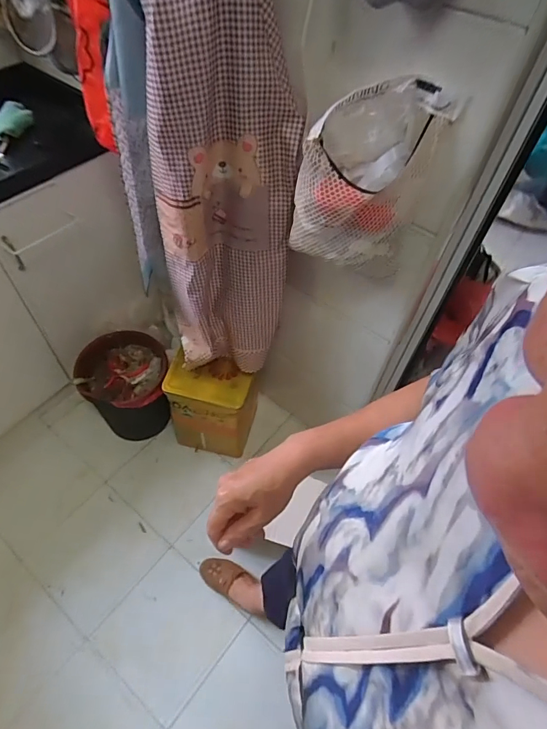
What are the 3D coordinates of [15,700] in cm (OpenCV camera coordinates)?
(-61.9, 80.5, 103.4)

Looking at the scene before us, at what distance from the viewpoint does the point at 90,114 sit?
846 mm

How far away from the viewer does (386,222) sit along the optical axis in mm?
721

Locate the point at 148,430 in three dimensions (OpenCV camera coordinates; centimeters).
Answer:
(-41.5, 22.1, 143.3)

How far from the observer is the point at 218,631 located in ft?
3.71

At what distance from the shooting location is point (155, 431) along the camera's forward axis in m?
1.44

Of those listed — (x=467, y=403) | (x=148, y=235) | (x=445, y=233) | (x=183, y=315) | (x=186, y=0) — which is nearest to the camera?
(x=467, y=403)

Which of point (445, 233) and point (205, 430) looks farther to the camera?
point (205, 430)

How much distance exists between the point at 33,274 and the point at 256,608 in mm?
1047

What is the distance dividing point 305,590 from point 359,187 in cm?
57.0

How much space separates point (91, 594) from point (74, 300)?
2.669 feet

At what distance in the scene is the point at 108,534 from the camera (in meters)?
1.27

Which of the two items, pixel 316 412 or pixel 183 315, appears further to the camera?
pixel 316 412

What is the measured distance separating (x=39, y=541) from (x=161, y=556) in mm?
357

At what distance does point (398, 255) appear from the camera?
77.8 centimetres

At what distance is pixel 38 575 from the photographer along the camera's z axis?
119.8 centimetres

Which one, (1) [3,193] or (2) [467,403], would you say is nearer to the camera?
(2) [467,403]

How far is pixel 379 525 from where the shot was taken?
0.30m

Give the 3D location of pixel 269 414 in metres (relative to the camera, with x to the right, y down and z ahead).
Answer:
(-0.012, 0.170, 1.452)

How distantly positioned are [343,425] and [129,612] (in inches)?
39.99

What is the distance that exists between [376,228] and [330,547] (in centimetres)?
56.3

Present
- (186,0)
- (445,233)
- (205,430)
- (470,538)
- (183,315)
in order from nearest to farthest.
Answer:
1. (470,538)
2. (186,0)
3. (445,233)
4. (183,315)
5. (205,430)

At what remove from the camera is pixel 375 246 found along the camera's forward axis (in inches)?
29.74
